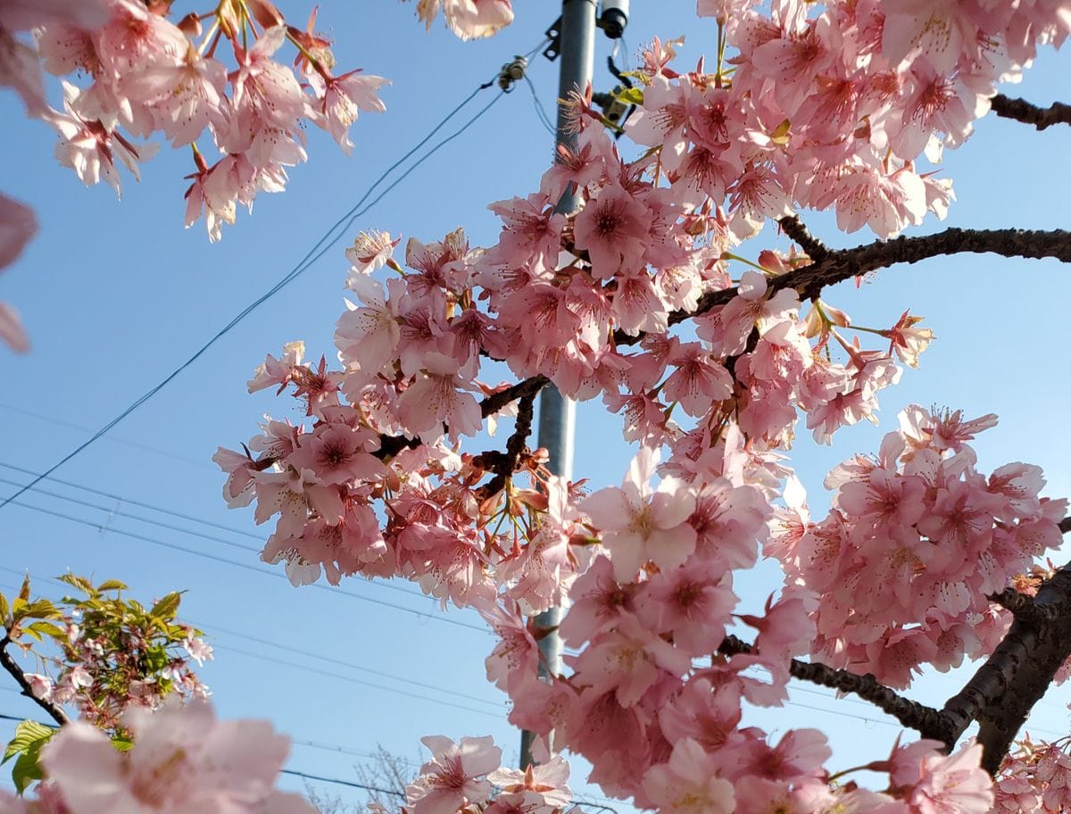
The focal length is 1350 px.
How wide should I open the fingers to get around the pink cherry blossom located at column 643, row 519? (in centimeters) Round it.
3 cm.

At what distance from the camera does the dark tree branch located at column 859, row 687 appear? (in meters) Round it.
0.50 m.

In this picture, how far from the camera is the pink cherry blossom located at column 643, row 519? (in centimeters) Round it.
41 cm.

